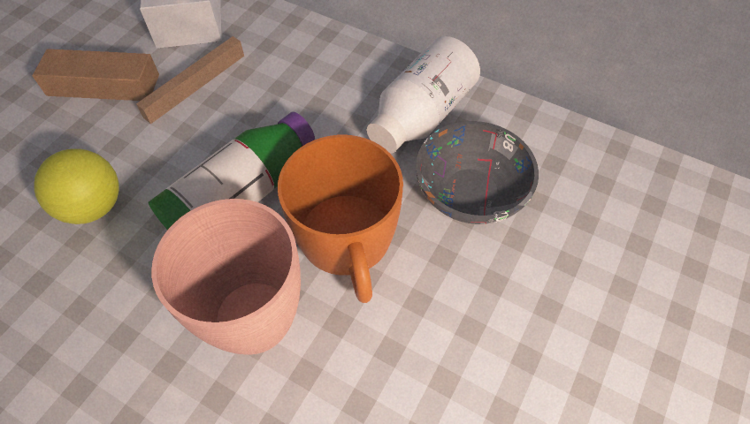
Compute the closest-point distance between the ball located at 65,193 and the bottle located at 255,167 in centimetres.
3.2
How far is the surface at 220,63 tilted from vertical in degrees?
0
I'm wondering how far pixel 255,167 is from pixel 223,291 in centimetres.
9.3
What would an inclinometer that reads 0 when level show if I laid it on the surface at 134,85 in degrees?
89
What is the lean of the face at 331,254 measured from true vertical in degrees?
4
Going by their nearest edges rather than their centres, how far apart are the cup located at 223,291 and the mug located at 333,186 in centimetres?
1.0
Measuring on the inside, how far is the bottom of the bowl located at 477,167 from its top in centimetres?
3.0
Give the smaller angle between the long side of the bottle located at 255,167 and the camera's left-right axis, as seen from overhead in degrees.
47
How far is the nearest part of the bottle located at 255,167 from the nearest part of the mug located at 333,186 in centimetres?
2.1
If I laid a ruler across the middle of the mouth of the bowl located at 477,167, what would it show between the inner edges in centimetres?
8.6
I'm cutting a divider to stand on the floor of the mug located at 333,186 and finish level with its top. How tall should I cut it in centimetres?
6.5
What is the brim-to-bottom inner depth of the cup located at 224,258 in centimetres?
8.7
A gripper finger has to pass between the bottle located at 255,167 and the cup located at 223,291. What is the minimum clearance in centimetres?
2.6
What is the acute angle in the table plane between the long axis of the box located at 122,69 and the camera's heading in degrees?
85
